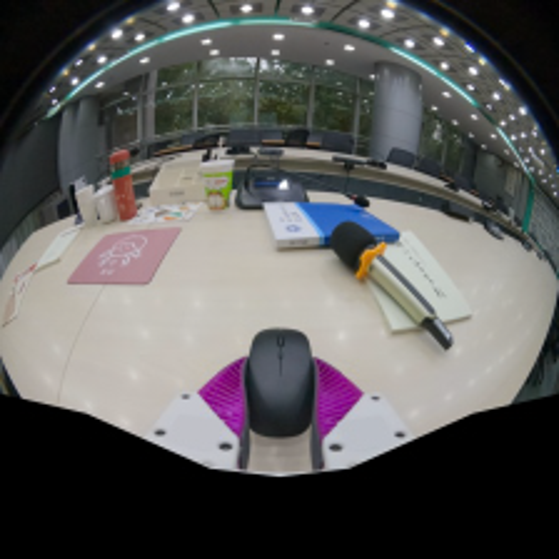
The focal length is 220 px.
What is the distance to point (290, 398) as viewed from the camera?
119 millimetres

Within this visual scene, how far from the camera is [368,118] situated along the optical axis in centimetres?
421.2

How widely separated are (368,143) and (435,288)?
5939mm

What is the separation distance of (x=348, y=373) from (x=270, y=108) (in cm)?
553.3

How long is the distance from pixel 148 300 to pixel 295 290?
0.231 meters

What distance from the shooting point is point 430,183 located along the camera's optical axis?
5.463 feet

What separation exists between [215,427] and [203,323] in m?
0.211

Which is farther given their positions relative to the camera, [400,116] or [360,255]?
[400,116]

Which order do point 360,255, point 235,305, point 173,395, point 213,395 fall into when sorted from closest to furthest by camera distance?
point 213,395, point 173,395, point 235,305, point 360,255

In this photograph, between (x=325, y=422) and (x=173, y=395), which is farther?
(x=173, y=395)

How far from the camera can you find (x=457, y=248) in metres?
0.520

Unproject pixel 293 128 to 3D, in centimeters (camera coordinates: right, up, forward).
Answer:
(32.2, 362.3, 435.2)

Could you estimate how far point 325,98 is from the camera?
387.6 cm

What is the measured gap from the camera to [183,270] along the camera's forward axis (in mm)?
356

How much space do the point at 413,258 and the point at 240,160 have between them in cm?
152.2

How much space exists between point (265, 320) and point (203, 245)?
23.0 centimetres

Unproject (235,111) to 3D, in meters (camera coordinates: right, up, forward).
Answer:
(-1.001, 3.813, 3.783)

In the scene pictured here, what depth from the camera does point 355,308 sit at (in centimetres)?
30.7

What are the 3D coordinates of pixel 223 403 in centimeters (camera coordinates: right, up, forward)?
(-2.9, -6.3, 9.5)

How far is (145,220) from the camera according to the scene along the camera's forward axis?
524 mm

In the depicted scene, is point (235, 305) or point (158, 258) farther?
point (158, 258)

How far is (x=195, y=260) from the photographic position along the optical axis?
0.381 meters

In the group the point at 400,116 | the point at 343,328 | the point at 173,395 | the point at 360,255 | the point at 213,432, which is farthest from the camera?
the point at 400,116
